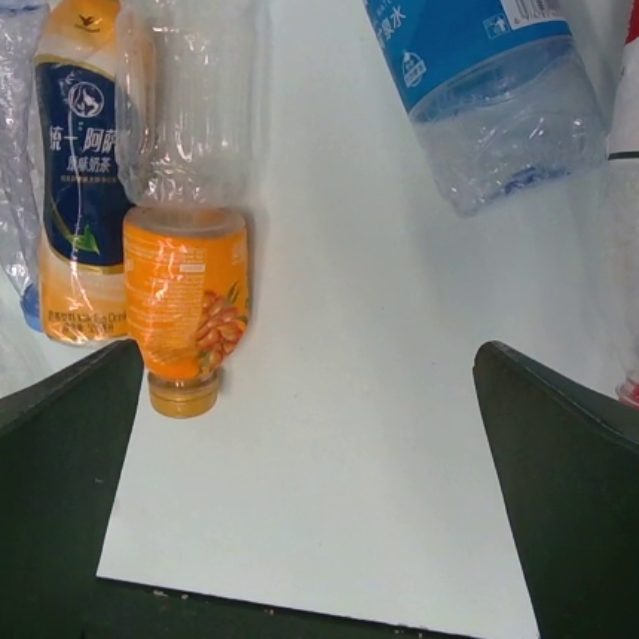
the orange bottle near column 187, row 253 measured width	64mm.
